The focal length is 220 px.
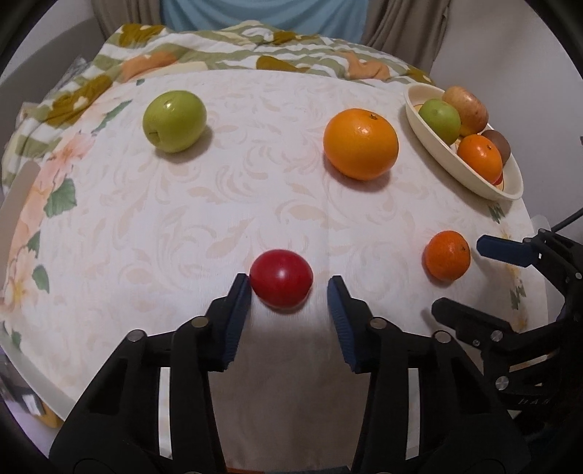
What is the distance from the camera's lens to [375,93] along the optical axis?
0.251 m

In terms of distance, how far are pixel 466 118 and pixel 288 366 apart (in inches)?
12.31

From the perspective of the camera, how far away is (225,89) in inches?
8.80

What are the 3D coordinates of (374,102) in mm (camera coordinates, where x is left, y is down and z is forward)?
(-105, -150, 237)

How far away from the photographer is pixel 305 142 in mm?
185

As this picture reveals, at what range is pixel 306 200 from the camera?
6.16 inches

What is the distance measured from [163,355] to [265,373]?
6.1 cm

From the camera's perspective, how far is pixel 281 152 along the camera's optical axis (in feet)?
0.579

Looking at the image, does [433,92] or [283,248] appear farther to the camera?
[433,92]

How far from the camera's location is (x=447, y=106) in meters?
0.165

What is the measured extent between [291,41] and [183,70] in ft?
1.794

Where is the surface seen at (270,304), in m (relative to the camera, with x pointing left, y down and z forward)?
(0.010, 0.041, 0.107)

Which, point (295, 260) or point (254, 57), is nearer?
point (295, 260)

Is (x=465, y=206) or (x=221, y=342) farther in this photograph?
(x=465, y=206)

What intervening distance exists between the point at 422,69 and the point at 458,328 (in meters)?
1.475

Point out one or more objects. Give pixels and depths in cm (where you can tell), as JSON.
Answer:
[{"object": "striped floral blanket", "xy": [254, 47]}, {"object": "floral cloth", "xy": [204, 204], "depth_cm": 14.8}, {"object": "green apple", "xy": [175, 120], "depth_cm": 13.7}, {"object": "small red fruit", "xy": [281, 282], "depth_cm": 10.4}]

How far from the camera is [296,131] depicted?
0.627 ft

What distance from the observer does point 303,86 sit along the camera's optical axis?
0.774ft
